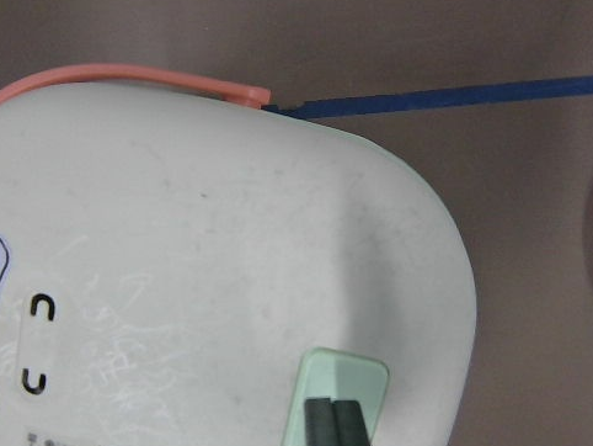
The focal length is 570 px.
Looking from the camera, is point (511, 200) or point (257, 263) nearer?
point (257, 263)

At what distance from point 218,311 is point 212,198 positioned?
33 mm

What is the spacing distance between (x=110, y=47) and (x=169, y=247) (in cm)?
22.6

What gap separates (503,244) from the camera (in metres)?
0.33

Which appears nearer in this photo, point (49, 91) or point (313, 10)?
point (49, 91)

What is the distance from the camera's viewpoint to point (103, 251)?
16.8 centimetres

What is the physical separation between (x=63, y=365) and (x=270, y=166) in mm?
89

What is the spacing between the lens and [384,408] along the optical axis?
167mm

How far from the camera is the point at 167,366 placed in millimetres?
170

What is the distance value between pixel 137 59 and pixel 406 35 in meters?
0.16

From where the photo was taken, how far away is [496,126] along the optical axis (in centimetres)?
32.3

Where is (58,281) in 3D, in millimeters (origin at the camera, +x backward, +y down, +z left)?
(-172, 18, 72)

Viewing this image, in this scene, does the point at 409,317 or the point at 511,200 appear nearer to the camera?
the point at 409,317

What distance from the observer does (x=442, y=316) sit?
6.50 inches

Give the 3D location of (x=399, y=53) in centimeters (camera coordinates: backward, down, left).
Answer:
(-32.4, -9.5, -5.8)

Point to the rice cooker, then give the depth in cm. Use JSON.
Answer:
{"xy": [202, 301], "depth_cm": 16.6}

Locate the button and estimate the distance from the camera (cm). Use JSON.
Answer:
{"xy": [356, 376], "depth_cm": 16.4}

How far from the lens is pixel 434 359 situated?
0.546ft

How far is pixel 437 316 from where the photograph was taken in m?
0.17
